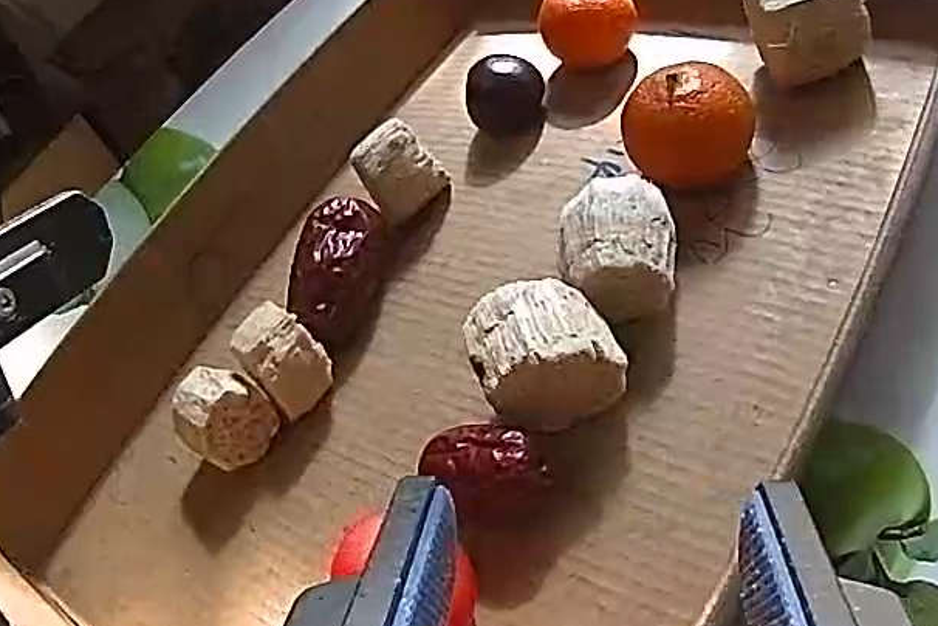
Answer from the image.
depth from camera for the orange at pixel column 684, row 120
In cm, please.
I'd say 23.8 cm.
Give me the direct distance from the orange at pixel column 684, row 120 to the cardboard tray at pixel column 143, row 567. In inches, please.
My estimate is 7.4 in.
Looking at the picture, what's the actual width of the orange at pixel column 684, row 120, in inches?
1.4 in or so.
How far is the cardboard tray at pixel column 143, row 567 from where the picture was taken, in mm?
I'd estimate 229 mm.
